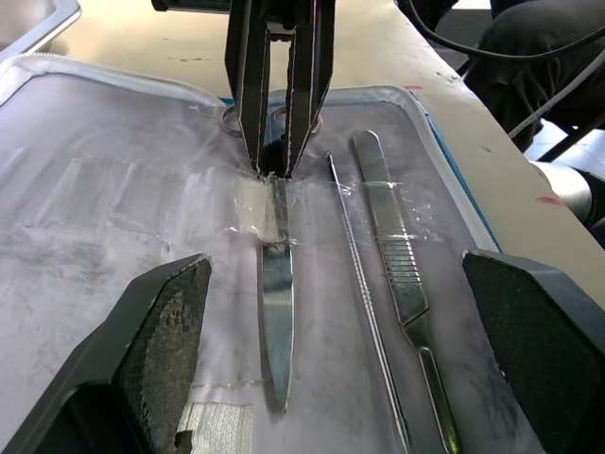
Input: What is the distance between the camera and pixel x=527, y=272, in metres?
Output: Around 0.072 metres.
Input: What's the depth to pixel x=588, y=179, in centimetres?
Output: About 30.2 centimetres from the camera.
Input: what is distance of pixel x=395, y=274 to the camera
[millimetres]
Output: The camera is 108 millimetres from pixel x=395, y=274.
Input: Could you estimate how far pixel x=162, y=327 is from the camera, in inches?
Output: Close to 2.7 inches.
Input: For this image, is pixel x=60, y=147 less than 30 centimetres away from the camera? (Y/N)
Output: Y.
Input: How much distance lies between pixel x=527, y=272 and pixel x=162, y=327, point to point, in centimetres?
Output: approx 7.0 centimetres
